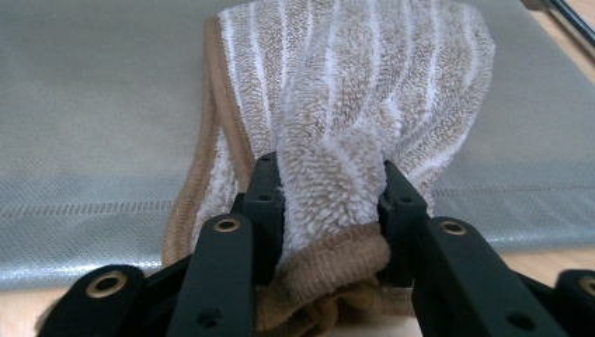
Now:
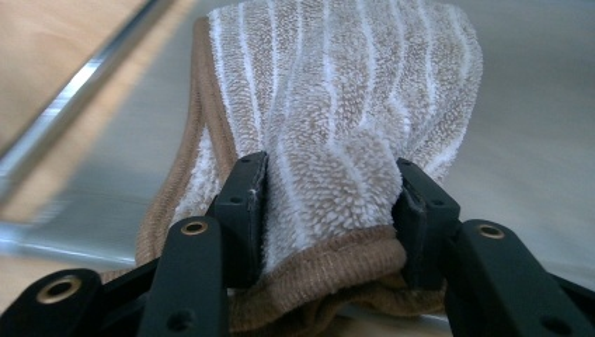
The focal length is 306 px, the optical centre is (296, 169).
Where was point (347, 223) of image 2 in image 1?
moved
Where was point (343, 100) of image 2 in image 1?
moved
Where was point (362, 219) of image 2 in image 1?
moved
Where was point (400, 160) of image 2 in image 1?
moved
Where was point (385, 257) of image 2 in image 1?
moved
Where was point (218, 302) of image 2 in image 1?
on the gripper
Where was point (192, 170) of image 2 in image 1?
moved
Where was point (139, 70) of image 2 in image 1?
out of view
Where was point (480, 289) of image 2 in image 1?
on the gripper
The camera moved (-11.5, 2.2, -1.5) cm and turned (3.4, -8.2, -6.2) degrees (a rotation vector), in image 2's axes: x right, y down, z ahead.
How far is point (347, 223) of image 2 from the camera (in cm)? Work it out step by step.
Match in image 1: it moved, so can't triangulate
Depth ≈ 7.3 cm
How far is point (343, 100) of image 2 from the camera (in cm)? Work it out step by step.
Match in image 1: it moved, so can't triangulate
Depth ≈ 9.9 cm
